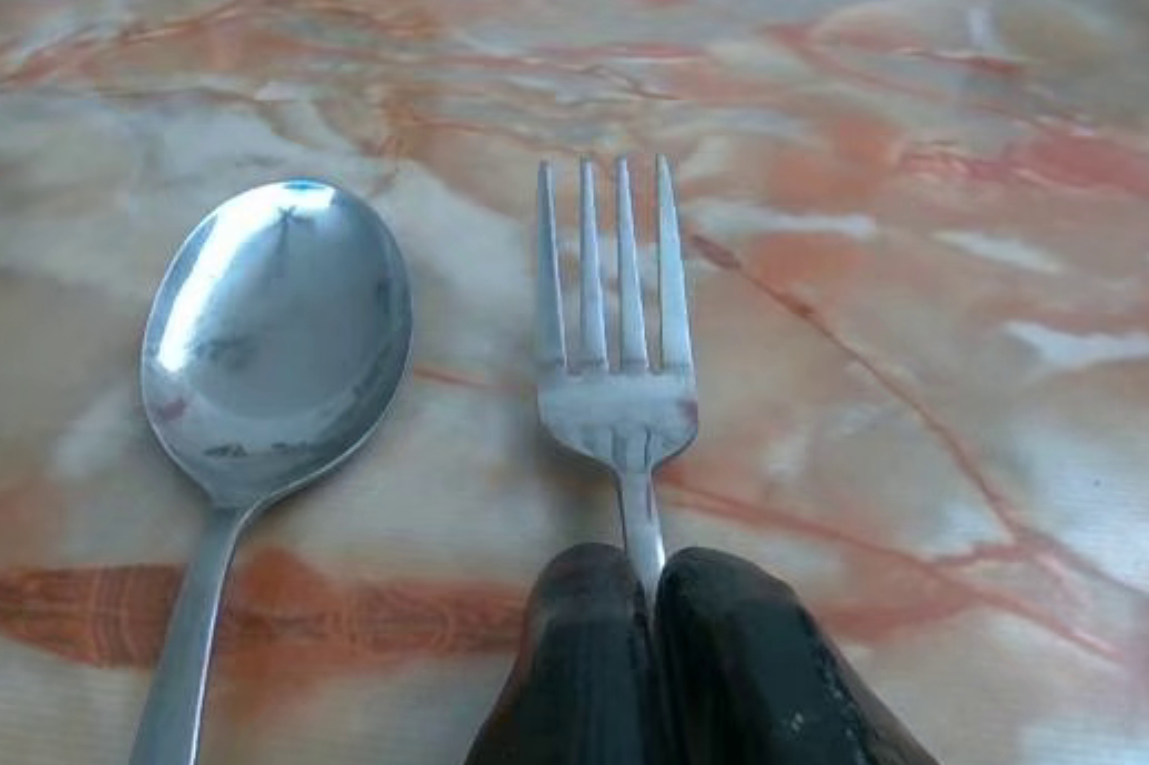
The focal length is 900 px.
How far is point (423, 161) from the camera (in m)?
0.188
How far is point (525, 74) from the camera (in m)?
0.216
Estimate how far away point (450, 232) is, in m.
0.169
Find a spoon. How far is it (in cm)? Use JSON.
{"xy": [281, 314], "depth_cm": 12.7}
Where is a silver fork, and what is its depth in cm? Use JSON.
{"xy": [627, 414], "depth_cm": 13.4}
